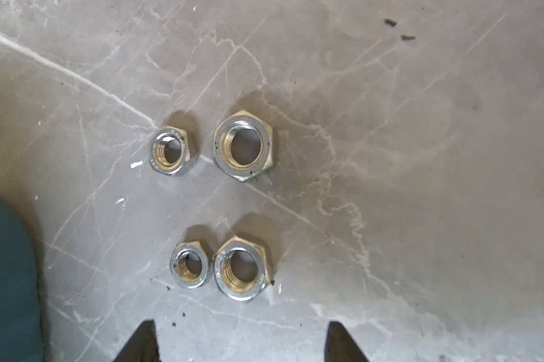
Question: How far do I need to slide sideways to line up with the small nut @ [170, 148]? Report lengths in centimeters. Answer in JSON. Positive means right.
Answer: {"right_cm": -2.8}

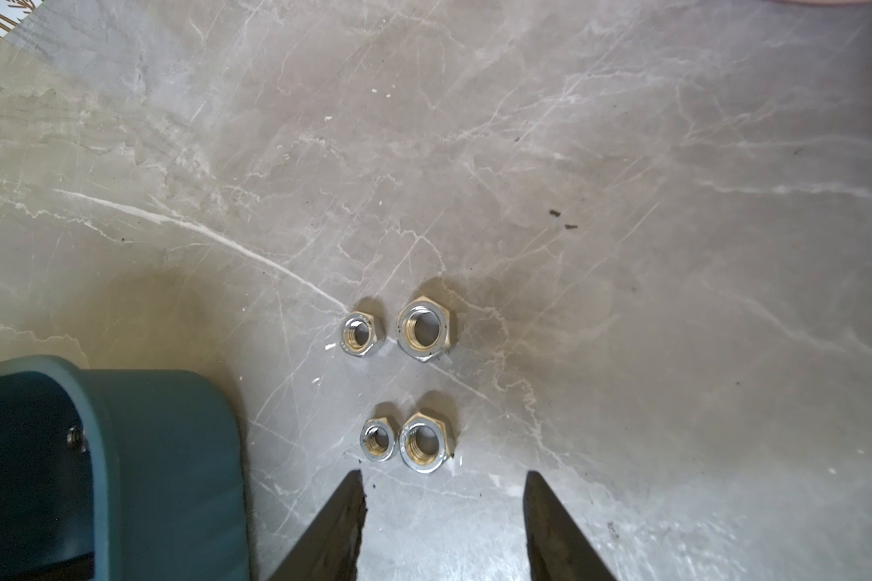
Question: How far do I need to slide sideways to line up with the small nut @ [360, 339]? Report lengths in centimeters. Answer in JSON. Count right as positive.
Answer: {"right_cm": -3.7}

